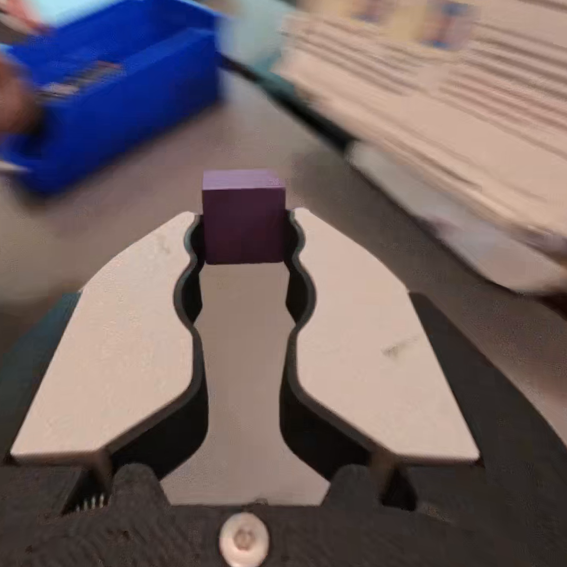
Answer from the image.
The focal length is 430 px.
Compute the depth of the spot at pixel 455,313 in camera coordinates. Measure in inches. 13.6 in
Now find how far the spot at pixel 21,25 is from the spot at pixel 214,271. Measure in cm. 24.4 cm
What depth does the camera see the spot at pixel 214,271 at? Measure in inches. 15.1 in
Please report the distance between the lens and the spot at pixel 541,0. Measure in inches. 9.1 in
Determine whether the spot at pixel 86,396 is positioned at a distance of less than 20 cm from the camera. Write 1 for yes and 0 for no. 1
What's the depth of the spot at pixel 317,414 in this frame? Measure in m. 0.072 m
